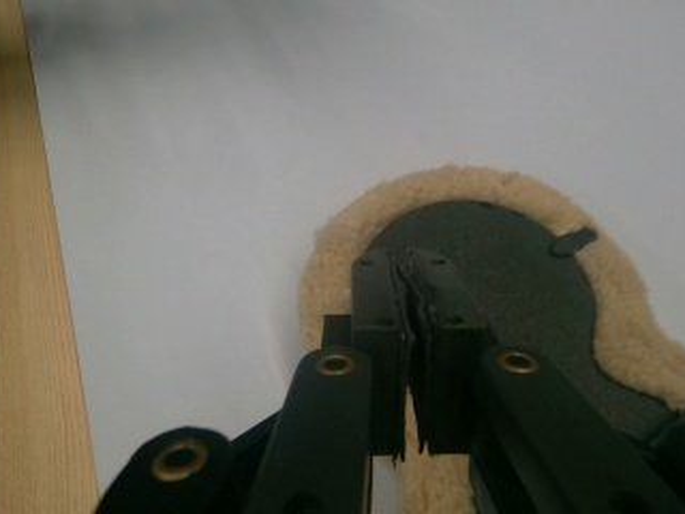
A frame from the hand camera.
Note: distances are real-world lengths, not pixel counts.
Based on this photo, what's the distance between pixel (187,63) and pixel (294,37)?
The real-world distance between pixel (187,63) and pixel (294,37) is approximately 0.069 meters.
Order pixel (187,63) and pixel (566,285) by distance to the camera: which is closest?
Out of pixel (187,63) and pixel (566,285), closest to the camera is pixel (566,285).
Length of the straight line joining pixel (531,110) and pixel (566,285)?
Measured in 3D, the distance from pixel (531,110) to pixel (566,285) is 0.130 meters.
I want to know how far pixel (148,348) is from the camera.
The camera sees pixel (148,348) at a depth of 0.199 meters.
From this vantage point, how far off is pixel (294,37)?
The depth of pixel (294,37) is 0.301 meters.
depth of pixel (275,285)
The camera is separated from pixel (275,285) by 0.211 meters.
